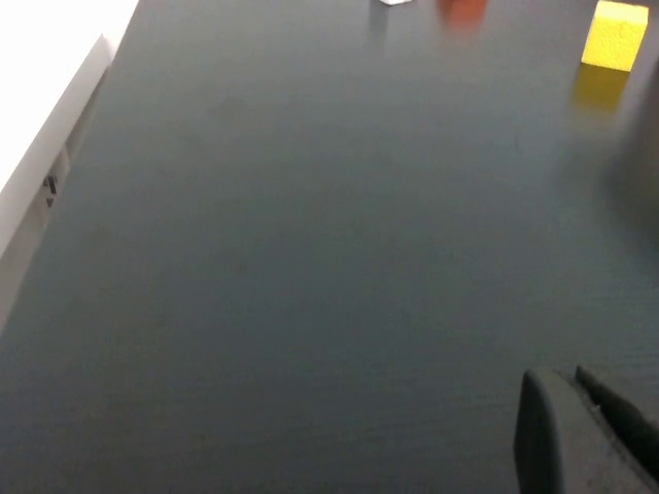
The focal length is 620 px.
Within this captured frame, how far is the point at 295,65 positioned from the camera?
0.459 meters

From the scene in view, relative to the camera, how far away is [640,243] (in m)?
0.309

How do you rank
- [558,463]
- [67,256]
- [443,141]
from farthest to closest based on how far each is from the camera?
[443,141] > [67,256] > [558,463]

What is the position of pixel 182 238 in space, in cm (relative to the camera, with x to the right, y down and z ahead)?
(-6.9, -0.8, 30.1)

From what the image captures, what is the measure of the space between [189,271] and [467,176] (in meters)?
0.165

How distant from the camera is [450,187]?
0.342 metres

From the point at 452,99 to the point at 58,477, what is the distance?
1.091 ft

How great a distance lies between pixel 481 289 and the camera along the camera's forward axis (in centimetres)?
27.9

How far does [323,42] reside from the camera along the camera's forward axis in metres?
0.494

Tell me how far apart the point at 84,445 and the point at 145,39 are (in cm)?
36.1

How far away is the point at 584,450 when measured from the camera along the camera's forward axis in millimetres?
82

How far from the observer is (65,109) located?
0.547 metres

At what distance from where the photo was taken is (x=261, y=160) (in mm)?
358

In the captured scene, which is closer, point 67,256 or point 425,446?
point 425,446

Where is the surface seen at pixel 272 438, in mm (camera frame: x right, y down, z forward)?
(-19, 64, 218)

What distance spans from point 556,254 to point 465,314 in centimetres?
6.6

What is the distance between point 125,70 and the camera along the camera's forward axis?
1.451 feet

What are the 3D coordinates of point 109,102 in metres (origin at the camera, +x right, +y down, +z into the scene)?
(-0.140, -0.099, 0.405)

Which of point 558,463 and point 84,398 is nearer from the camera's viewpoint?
point 558,463

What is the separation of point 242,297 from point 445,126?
19.5cm

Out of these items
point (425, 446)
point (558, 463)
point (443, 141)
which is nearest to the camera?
point (558, 463)

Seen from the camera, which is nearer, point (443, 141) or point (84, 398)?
point (84, 398)

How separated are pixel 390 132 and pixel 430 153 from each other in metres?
0.033
